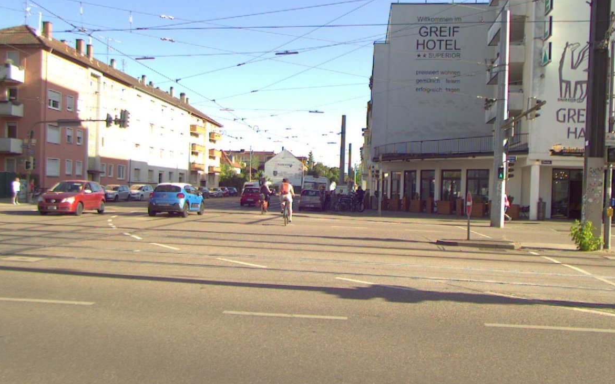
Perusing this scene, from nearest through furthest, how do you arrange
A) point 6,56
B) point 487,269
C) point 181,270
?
1. point 181,270
2. point 487,269
3. point 6,56

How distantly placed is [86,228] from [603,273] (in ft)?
38.8

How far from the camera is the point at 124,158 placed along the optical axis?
188 ft

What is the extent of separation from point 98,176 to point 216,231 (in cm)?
4229

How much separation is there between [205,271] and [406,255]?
434cm

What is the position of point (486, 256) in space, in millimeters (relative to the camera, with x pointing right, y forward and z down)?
(3730, 10888, 1285)

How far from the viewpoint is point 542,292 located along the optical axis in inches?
280

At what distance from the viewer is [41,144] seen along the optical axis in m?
42.0

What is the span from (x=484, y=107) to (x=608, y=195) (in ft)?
33.3

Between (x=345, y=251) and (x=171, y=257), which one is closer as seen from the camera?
(x=171, y=257)

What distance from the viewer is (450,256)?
34.8 ft

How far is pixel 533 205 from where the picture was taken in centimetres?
2981

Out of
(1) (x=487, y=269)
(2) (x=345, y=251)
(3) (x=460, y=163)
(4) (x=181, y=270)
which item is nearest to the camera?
(4) (x=181, y=270)

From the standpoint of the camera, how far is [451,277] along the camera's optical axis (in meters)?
8.17

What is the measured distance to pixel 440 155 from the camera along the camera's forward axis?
3768cm

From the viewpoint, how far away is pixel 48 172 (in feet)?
142

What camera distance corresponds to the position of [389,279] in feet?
25.3

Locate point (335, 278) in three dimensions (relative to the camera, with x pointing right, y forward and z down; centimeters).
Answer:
(41, 763, 122)

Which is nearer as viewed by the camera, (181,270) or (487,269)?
(181,270)

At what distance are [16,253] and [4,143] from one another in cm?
3714

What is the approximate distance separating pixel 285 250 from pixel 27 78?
129 feet

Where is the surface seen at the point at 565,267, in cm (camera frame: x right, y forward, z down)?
(481, 976, 135)

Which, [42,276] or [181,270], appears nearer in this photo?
[42,276]
